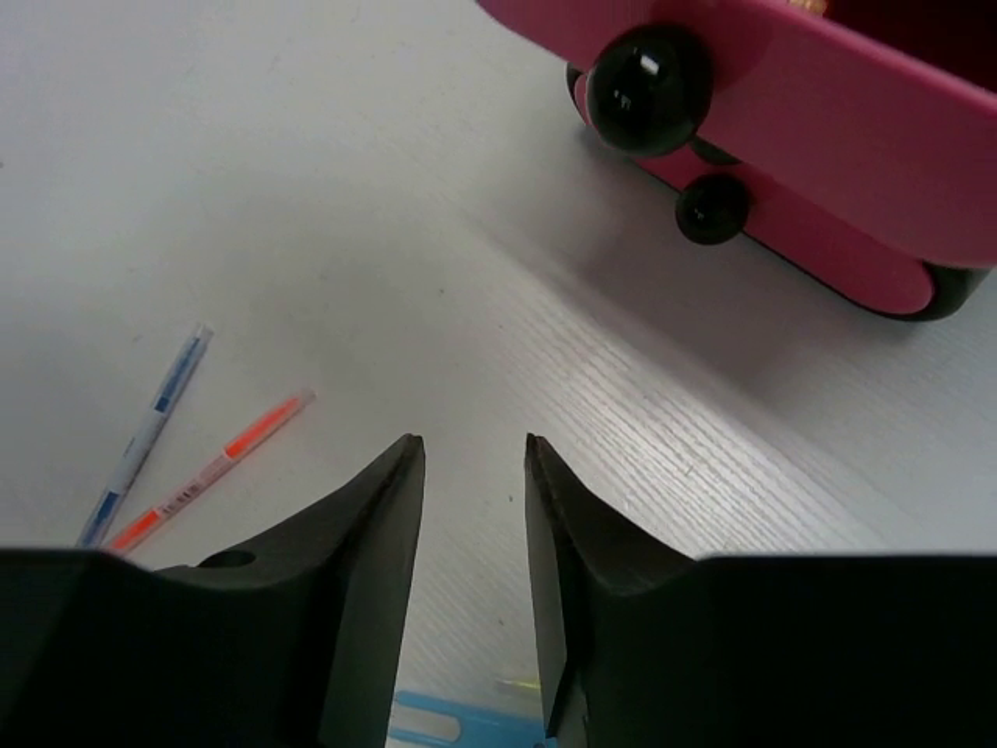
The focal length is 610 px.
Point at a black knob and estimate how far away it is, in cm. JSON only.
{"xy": [651, 78], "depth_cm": 14.0}
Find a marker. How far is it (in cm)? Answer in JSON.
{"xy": [292, 405], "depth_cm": 31.8}
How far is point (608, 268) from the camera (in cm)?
30.2
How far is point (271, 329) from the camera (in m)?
0.337
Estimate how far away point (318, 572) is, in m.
0.069
